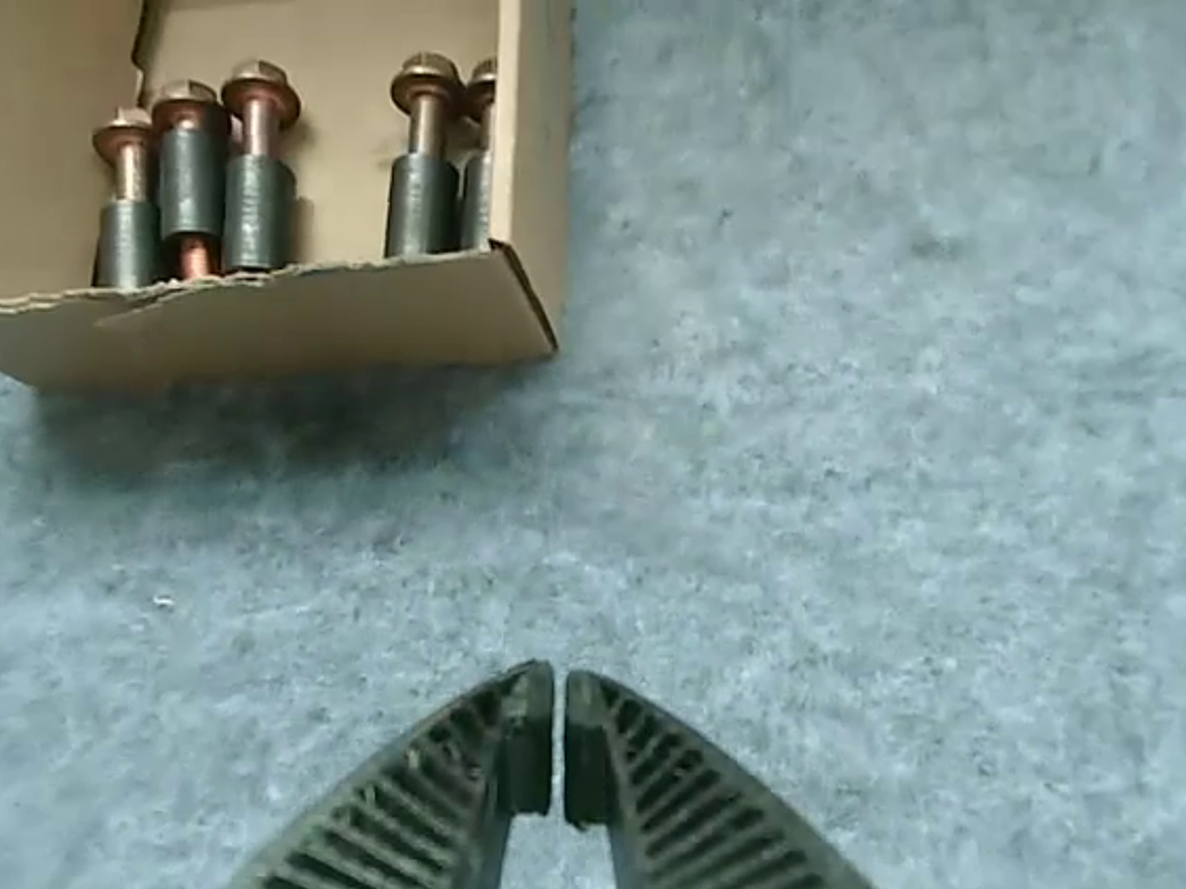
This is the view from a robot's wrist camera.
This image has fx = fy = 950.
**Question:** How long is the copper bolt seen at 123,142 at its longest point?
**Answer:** 2.6 centimeters

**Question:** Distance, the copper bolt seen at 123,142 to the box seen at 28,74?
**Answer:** 3.8 centimeters

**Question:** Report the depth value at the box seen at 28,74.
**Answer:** 27.0 centimeters

